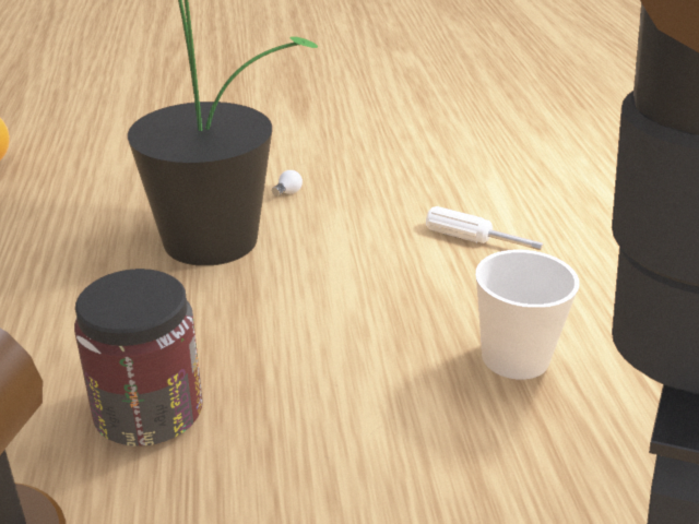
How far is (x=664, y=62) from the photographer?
27.1 cm

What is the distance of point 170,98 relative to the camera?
125.0 cm

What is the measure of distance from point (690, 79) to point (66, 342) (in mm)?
642

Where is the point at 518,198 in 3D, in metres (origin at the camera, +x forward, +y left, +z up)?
(1.013, -0.193, 0.073)

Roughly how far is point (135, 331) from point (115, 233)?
0.35 meters

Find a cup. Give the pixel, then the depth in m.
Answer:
(517, 325), 0.708 m

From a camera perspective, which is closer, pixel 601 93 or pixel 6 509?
pixel 6 509

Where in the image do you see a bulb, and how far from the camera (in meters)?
[287, 183], 0.998 meters

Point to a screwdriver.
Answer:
(471, 228)

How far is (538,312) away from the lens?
69.6 cm

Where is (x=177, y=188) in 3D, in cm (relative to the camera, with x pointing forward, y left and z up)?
(82.4, 16.2, 6.9)

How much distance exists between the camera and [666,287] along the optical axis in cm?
30.3

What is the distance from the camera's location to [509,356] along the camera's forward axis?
0.73m

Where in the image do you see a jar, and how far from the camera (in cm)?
(139,356), 62.3 cm

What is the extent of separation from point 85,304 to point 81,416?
11.7 centimetres

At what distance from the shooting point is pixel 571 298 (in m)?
0.71

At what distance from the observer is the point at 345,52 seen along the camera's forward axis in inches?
55.51

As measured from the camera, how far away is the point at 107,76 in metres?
1.32

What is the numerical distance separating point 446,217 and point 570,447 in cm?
31.9
